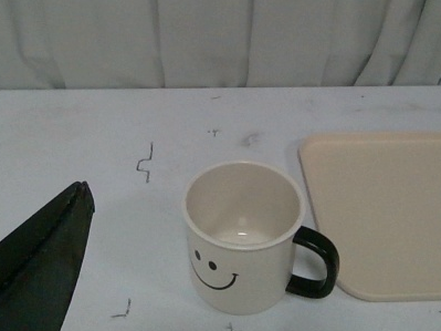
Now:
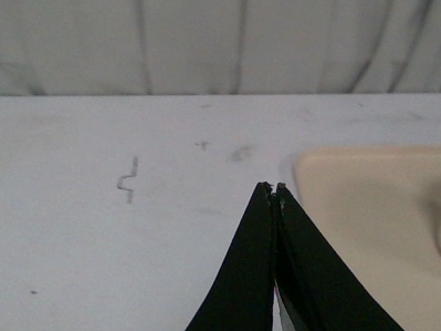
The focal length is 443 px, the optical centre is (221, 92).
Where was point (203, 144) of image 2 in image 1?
[215, 131]
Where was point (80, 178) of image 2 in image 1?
[101, 161]
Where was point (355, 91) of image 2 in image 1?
[357, 83]
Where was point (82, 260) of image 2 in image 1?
[106, 231]
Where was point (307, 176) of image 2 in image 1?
[312, 159]
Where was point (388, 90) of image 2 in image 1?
[388, 82]
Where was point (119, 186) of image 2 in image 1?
[138, 168]
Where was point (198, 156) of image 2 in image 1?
[210, 142]
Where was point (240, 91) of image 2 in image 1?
[248, 84]
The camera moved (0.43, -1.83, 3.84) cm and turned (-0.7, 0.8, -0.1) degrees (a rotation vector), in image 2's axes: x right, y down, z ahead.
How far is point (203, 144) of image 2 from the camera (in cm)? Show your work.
Same point in image 1: (215, 131)
Lens distortion: small
Without the rotation = (215, 131) rotated by (0.7, -0.8, 0.1) degrees = (209, 126)
Parallax in y = 126 - 144 = -18 px
Pixels from centre = 126 - 92 = 34 px
Depth = (focal length × move down - pixels from centre × move ahead) / parallax = (443 × (-1.83) - 34 × 3.84) / (-18) = (-810.69 - 130.56) / (-18) = -941.25 / (-18) = 52.3 cm
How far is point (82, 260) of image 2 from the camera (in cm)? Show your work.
Same point in image 1: (106, 231)
Lens distortion: small
Without the rotation = (106, 231) rotated by (0.7, -0.8, 0.1) degrees = (100, 225)
Parallax in y = 225 - 260 = -35 px
Pixels from centre = 225 - 92 = 133 px
Depth = (focal length × move down - pixels from centre × move ahead) / parallax = (443 × (-1.83) - 133 × 3.84) / (-35) = (-810.69 - 510.72) / (-35) = -1321.41 / (-35) = 37.8 cm
